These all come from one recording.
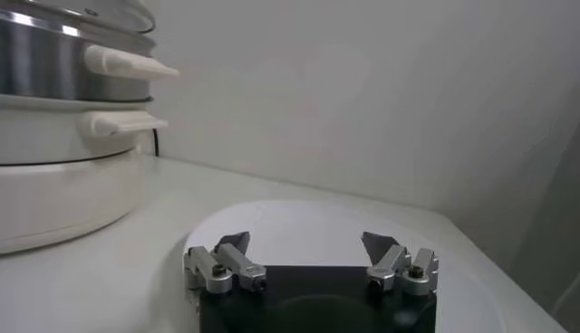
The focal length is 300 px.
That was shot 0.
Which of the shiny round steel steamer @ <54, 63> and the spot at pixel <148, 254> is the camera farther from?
The spot at pixel <148, 254>, it's more distant.
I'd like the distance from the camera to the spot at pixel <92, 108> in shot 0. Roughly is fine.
28 centimetres or so.
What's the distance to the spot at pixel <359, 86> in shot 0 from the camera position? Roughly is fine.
The spot at pixel <359, 86> in shot 0 sits about 59 centimetres away.
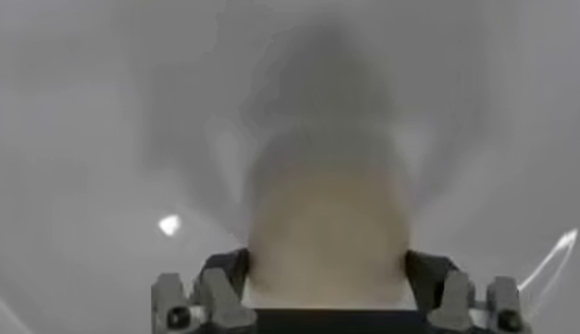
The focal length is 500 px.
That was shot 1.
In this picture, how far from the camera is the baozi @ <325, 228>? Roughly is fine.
Estimated at 23 centimetres.
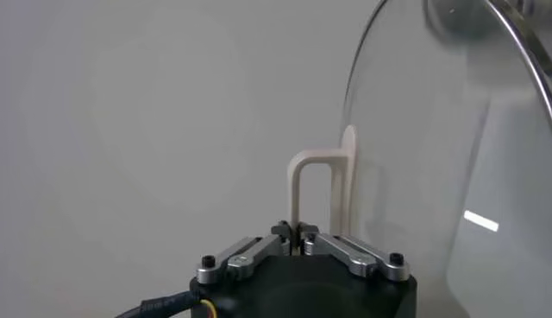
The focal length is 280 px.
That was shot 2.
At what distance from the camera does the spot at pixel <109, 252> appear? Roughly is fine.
Estimated at 63 centimetres.
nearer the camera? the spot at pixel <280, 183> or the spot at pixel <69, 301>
The spot at pixel <280, 183> is nearer.
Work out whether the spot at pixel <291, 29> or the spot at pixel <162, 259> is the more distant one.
The spot at pixel <162, 259> lies farther out.
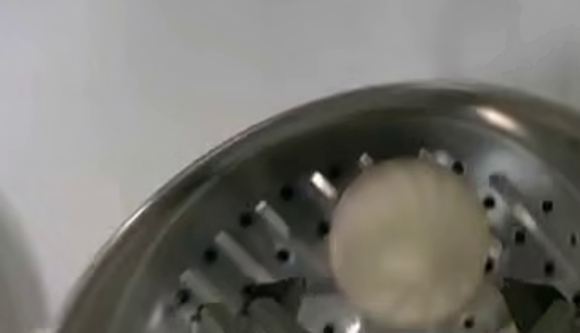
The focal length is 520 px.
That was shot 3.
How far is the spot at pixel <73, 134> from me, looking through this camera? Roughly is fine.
It's roughly 40 centimetres from the lens.
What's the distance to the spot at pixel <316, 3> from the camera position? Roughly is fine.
Close to 40 centimetres.
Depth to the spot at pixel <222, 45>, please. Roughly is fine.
Somewhere near 40 centimetres.
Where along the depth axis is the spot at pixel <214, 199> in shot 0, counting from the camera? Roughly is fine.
Depth: 49 centimetres.
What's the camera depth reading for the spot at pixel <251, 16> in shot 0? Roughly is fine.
Approximately 58 centimetres.
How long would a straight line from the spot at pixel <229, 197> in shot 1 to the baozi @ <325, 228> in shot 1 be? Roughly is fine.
I get 5 centimetres.
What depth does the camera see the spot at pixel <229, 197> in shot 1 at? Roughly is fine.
I'd say 25 centimetres.
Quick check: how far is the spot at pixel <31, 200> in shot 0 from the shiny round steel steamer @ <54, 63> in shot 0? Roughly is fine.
Just about 12 centimetres.
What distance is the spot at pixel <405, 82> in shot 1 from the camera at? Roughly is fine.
The depth is 24 centimetres.
